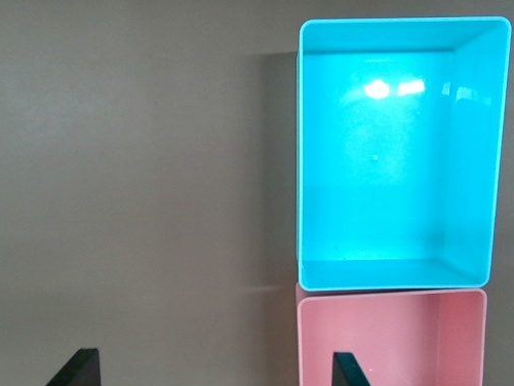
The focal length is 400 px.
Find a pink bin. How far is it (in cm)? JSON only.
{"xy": [418, 342], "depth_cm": 61.1}
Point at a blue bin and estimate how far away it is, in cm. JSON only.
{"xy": [401, 97], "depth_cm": 55.7}
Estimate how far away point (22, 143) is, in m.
0.57
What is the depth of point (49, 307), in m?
0.61
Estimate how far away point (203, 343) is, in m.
0.61
